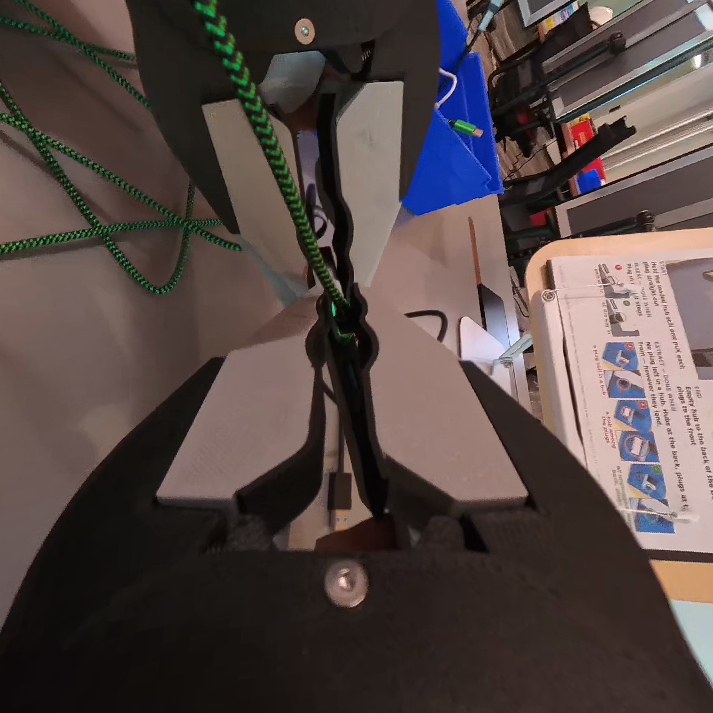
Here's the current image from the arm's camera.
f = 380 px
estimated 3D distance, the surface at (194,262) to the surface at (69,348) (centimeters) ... 8.3
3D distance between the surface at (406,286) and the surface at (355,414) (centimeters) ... 32.2
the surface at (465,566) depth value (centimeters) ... 5.5
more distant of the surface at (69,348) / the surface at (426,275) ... surface at (426,275)
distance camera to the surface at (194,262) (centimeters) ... 22.3
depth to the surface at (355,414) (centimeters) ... 12.0
